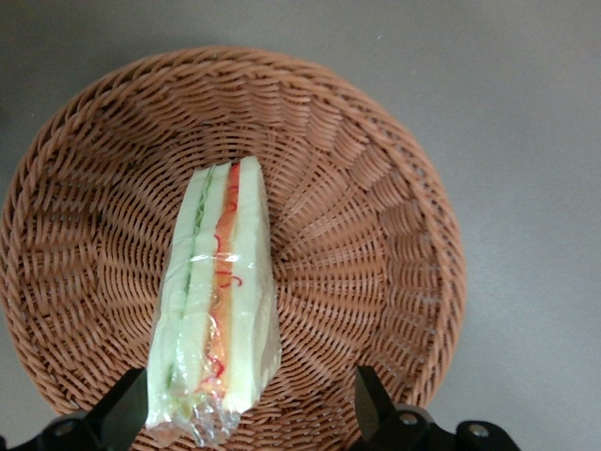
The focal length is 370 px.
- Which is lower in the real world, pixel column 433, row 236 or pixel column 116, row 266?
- pixel column 116, row 266
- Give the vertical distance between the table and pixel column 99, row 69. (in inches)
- 0.0 inches
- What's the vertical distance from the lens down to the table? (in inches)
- 10.5 inches
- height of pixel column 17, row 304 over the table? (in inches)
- 2.1 inches
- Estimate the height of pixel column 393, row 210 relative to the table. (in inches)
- 1.2 inches
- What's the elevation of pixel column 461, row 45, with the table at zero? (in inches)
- 0.0 inches
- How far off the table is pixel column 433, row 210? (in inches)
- 2.3 inches
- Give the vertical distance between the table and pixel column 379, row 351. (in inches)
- 0.9 inches
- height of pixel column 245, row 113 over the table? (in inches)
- 0.9 inches
